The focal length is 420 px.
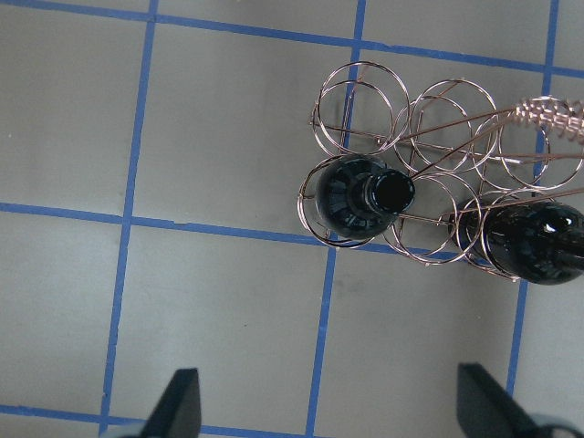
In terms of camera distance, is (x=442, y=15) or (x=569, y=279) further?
(x=442, y=15)

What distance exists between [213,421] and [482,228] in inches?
14.77

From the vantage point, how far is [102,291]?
49.5 cm

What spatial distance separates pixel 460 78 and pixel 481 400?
46.0 cm

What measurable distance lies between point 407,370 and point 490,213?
0.223 m

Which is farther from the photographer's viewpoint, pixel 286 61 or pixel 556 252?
pixel 286 61

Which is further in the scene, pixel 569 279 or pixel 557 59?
pixel 557 59

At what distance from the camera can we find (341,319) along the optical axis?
0.505m

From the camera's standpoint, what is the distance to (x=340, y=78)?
19.71 inches

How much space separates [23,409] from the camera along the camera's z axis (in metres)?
0.494

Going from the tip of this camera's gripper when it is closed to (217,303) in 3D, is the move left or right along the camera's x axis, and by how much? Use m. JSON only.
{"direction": "left", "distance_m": 0.105}

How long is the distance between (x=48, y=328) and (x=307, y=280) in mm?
310

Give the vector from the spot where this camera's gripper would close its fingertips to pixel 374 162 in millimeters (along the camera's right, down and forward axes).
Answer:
(51, -103, 179)

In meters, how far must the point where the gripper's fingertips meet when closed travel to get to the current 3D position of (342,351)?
0.364

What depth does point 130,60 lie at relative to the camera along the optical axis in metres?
0.491

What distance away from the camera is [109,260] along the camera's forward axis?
1.622ft

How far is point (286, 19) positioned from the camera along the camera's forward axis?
0.497 m

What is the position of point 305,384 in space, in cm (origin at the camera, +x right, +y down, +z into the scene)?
(0.9, 20.2, 50.5)

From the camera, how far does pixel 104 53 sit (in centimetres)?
49.0

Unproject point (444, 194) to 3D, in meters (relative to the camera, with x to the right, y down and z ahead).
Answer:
(0.178, -0.026, 0.508)

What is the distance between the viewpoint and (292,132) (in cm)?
50.0

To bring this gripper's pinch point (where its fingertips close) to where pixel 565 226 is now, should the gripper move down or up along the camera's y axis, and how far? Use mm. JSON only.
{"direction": "up", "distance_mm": 52}

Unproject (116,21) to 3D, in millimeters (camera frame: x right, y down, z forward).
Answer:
(-211, -228, 490)

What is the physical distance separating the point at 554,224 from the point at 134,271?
1.417ft

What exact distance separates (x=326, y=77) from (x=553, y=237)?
0.300m
